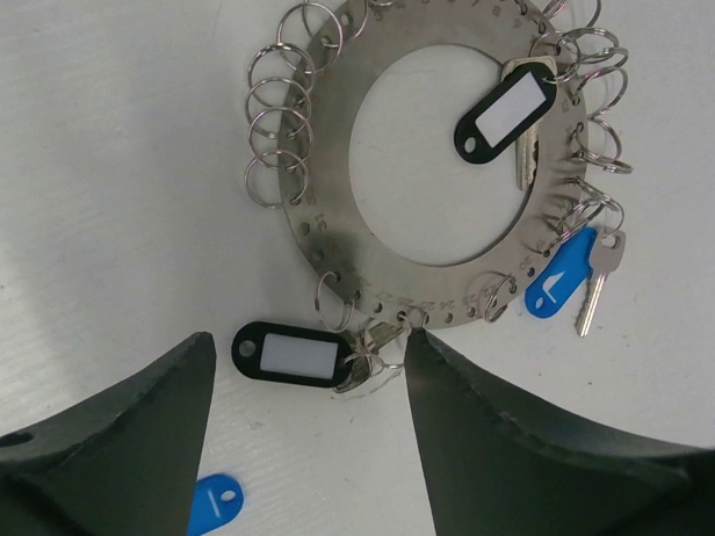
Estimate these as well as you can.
Which direction, left or right, would you tug the black-capped key at <505, 113> to get it nearer the middle of the image?
Answer: Left.
Pulling the black-capped key at <505, 113> to centre it in the picture: is the leading edge its left or right side?
Answer: Left.
